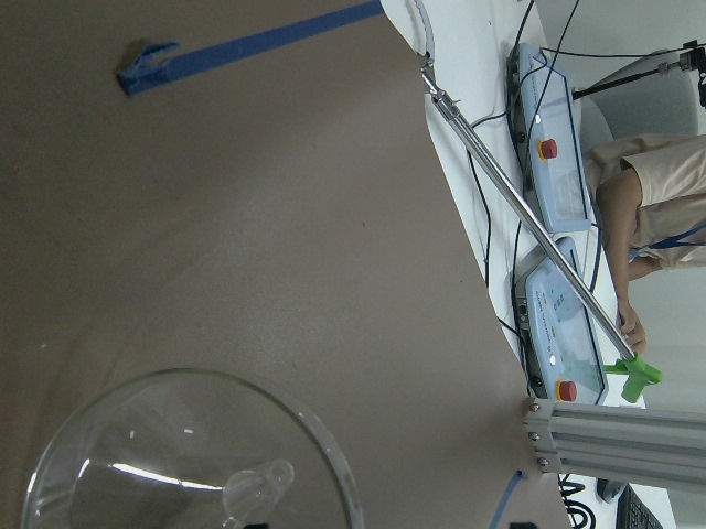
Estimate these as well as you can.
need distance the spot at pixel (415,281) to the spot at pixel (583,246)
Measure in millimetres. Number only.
741

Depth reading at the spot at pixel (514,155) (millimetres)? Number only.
786

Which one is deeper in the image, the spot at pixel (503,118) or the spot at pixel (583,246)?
spot at pixel (583,246)

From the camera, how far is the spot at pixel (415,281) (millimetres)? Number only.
366

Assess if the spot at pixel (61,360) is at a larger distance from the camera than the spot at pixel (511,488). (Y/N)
N

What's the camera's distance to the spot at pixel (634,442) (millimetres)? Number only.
408

